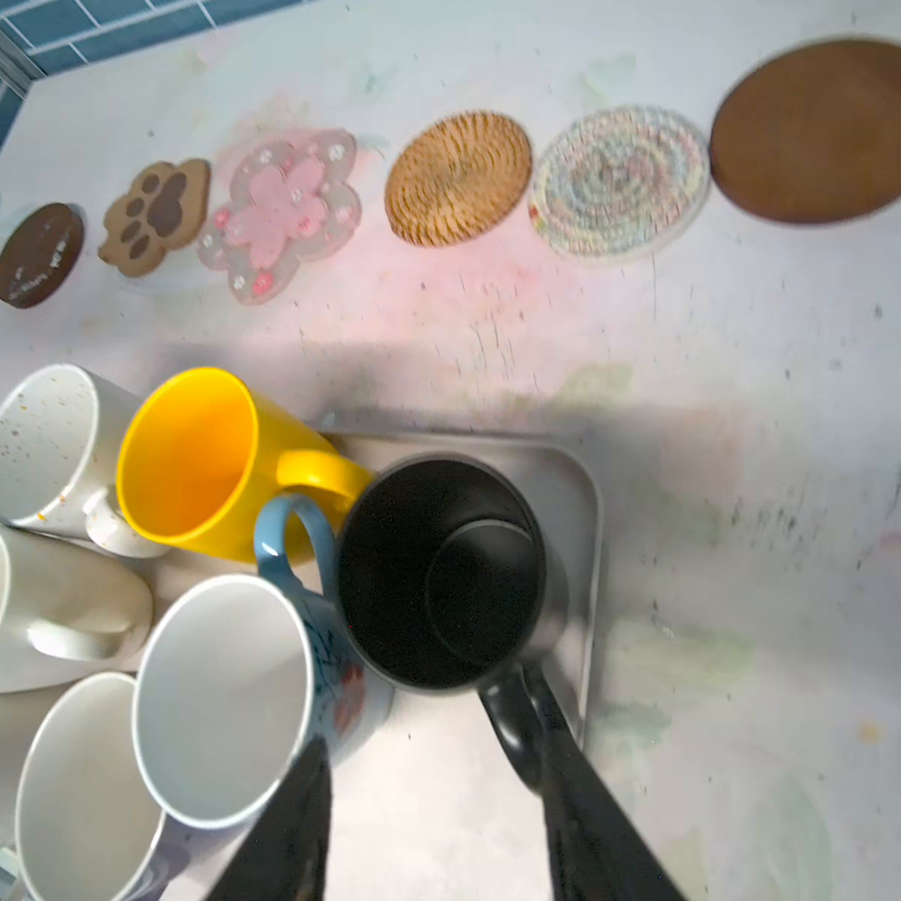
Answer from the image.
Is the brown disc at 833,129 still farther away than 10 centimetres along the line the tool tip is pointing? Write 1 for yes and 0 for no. 1
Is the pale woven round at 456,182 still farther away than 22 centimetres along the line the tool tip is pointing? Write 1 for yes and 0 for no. 1
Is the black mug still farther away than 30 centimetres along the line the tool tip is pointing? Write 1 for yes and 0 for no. 0
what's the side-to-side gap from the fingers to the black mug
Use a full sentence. The TCP must translate sideways to align with the black mug, by 1.3 centimetres to the right.
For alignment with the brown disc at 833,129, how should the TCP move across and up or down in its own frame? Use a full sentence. The gripper is lined up with the brown disc at 833,129 once it moves 21.9 centimetres to the right and 11.9 centimetres up.
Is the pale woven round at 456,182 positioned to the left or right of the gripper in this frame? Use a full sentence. Compared with the jaws, the pale woven round at 456,182 is off to the right.
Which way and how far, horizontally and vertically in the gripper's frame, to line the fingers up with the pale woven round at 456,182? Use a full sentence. In the gripper's frame, pointing the fingers straight at the pale woven round at 456,182 calls for a shift of 1.9 centimetres to the right and 9.6 centimetres up.
